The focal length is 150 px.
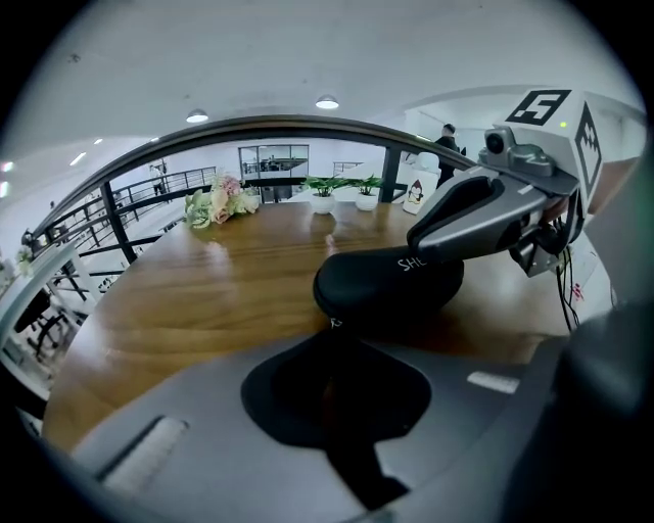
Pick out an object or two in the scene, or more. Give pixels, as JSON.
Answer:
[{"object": "glasses case", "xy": [388, 288]}]

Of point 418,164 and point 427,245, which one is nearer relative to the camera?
point 427,245

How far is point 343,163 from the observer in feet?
15.109

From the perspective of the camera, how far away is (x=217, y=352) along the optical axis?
92 millimetres

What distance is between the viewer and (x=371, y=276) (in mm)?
117

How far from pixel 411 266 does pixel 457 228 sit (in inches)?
1.89

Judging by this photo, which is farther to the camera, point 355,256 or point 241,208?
point 241,208

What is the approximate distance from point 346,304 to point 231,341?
0.097 m

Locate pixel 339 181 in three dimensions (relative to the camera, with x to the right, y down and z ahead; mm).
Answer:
(24, -180, 337)

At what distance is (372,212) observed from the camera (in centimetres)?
39.4

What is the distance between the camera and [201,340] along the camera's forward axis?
9.7 centimetres

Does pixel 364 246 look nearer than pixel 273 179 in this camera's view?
Yes

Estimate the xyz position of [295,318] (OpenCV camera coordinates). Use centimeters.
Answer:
(-2.9, 5.2, 12.8)

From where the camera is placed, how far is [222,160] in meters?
3.970

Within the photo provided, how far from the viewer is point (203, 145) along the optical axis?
0.375m

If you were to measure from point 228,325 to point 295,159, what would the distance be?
20.301 ft

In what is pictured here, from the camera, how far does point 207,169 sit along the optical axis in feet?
12.396

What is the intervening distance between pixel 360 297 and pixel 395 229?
0.249m
